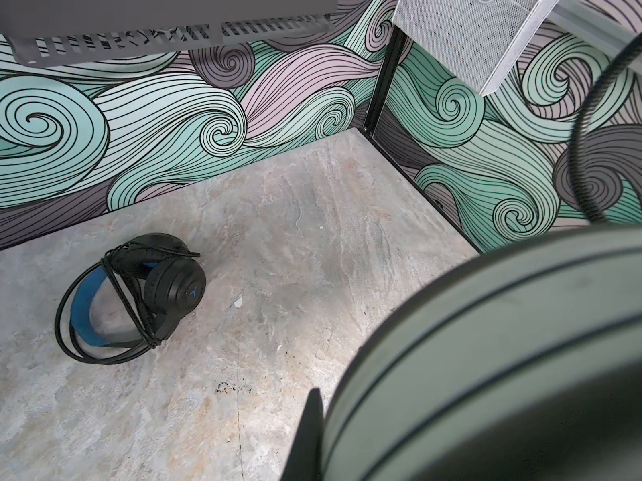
Input: What's the distance to the headband seen at <86, 308> from the camera position? Answer in inches.
Output: About 18.3 inches.
Input: Which one is deeper in the image, the spot at <529, 219> or the spot at <244, 455>?
Output: The spot at <529, 219>.
Input: Give me the direct distance from the spot at <248, 386> to the headband seen at <86, 308>. Answer in inches.
Output: About 12.0 inches.
Input: What is the distance between the camera and the spot at <53, 354>? Answer in inches.
Output: About 17.2 inches.
Input: How far from the camera would you say the spot at <222, 269> is? Answer in inches.
Output: About 21.9 inches.
